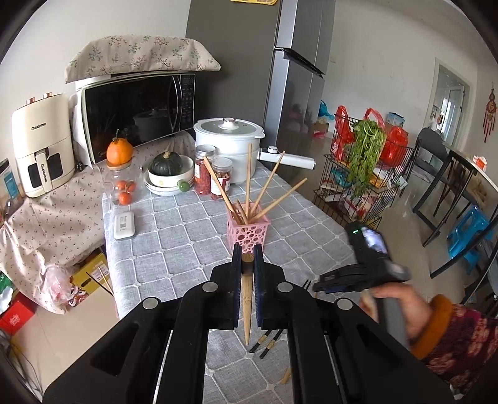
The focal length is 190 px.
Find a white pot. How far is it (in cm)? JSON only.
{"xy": [230, 135], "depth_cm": 53.3}
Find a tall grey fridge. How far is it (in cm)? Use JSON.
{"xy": [272, 52], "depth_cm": 59.1}
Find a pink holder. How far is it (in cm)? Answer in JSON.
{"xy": [251, 235], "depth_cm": 38.5}
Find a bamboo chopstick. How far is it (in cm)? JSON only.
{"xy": [255, 206], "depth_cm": 41.9}
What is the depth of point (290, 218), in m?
0.545
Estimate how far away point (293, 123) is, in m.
0.911
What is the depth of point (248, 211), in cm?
42.1
